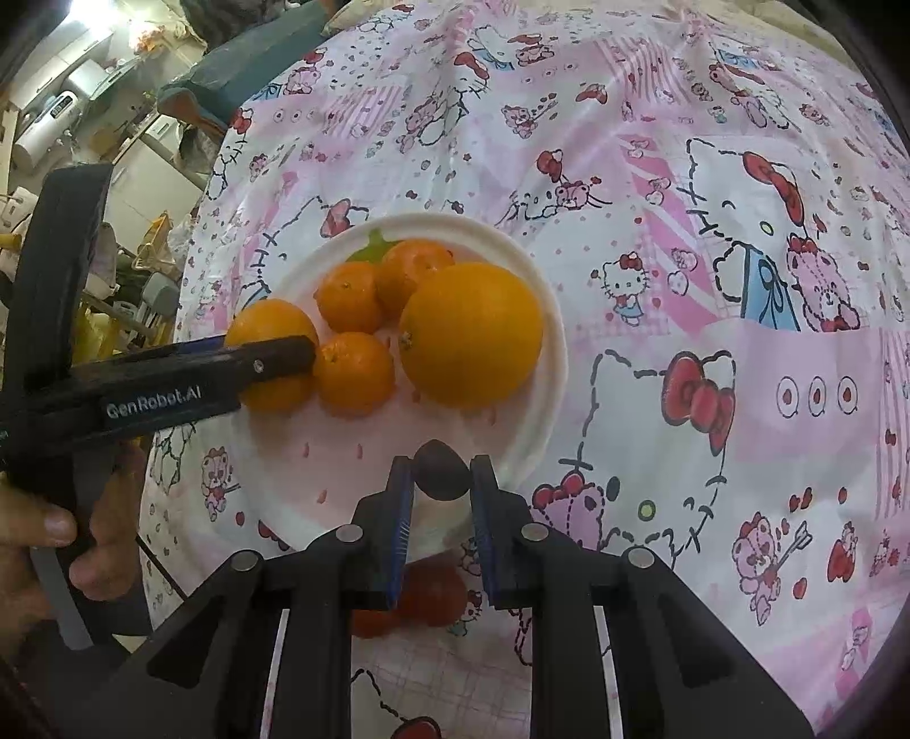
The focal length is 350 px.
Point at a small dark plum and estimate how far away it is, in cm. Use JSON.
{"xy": [442, 470], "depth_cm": 12.2}
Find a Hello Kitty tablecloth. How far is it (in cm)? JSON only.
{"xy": [711, 398], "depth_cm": 10.6}
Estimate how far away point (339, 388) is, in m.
0.17
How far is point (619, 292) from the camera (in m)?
0.15
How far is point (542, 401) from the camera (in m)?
0.14
